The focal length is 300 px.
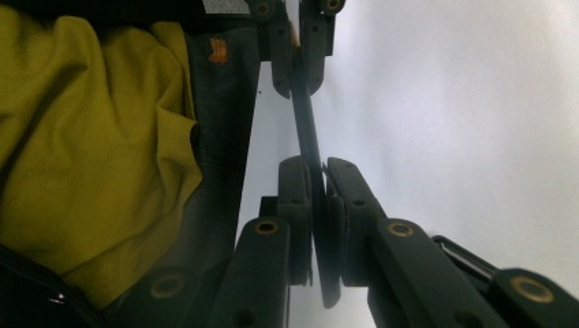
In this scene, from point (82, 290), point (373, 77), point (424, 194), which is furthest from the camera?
point (82, 290)

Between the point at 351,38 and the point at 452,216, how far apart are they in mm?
127

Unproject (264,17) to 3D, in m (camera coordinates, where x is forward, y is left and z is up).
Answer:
(0.119, 0.010, 0.059)

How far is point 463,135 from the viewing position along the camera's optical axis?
0.560ft

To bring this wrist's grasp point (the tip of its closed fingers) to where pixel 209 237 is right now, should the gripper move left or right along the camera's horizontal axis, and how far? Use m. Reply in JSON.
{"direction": "left", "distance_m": 0.077}

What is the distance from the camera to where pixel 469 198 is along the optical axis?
0.532 ft

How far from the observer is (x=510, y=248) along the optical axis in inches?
6.05

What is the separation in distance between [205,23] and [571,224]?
411 mm

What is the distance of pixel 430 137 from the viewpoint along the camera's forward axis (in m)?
0.173

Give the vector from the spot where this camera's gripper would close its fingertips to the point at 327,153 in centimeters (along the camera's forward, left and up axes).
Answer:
(6.8, -1.4, 1.2)

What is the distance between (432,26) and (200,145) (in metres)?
0.199

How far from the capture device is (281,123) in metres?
0.189

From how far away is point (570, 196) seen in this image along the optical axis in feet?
0.510

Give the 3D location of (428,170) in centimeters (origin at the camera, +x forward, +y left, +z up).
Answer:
(16.9, -8.0, -0.4)

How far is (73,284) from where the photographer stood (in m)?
0.247

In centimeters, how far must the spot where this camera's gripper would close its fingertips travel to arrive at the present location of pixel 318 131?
7.7

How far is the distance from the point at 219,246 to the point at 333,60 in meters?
0.174

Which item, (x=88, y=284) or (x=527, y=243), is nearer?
(x=527, y=243)

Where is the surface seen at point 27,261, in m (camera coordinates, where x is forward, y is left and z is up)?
(0.213, 0.189, -0.071)

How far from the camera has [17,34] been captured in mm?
237

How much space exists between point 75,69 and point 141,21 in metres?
0.084

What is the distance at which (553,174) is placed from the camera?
0.159 metres

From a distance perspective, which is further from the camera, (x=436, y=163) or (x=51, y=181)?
(x=51, y=181)

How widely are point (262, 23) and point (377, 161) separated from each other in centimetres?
9.9

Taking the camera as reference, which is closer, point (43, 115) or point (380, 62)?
point (380, 62)

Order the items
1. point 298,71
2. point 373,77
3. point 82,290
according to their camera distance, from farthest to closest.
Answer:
1. point 82,290
2. point 373,77
3. point 298,71

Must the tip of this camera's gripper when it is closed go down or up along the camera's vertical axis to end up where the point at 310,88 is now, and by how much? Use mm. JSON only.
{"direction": "up", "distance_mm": 43}
